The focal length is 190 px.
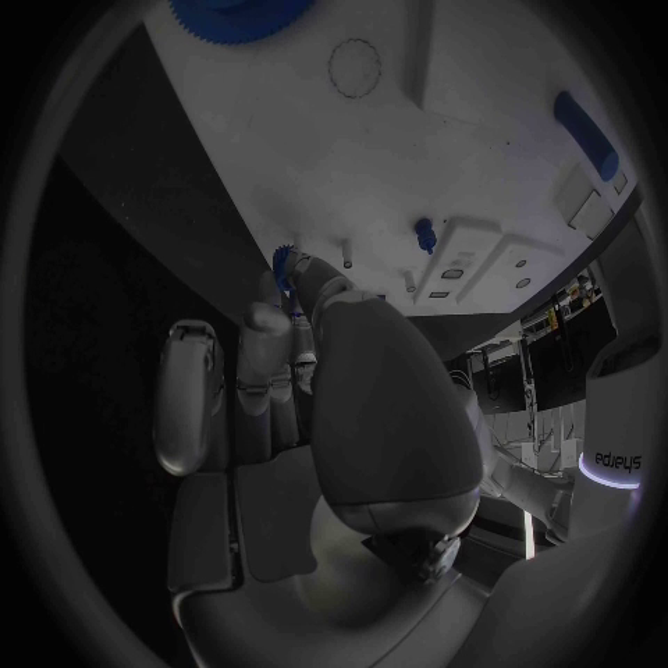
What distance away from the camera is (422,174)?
0.092m

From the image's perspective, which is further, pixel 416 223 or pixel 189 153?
pixel 416 223

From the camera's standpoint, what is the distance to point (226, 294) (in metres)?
0.211

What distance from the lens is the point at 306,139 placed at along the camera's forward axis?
0.257 ft

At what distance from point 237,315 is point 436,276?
262 millimetres

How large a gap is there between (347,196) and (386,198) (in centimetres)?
2.6

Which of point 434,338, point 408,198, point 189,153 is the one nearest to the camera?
point 189,153

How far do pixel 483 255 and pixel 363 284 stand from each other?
127 mm

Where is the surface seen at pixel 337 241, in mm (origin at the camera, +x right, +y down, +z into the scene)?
(7, -59, 145)

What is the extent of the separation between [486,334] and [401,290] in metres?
0.334

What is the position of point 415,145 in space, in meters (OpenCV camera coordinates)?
(0.048, -0.083, 0.077)

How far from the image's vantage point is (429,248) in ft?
0.402

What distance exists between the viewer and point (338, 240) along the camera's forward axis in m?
0.144

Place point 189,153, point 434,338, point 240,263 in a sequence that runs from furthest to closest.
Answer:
1. point 434,338
2. point 240,263
3. point 189,153

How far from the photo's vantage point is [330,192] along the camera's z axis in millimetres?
107

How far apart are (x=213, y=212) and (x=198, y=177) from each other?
0.088 feet

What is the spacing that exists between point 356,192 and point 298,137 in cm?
4.7

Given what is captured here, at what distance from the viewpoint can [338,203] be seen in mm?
115

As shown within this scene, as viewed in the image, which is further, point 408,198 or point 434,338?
point 434,338

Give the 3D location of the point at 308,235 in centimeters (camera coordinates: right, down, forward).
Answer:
(-1.6, -6.1, 13.9)

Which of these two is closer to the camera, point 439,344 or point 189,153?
point 189,153

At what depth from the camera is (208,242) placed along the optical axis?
0.450ft

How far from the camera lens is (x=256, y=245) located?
147 mm
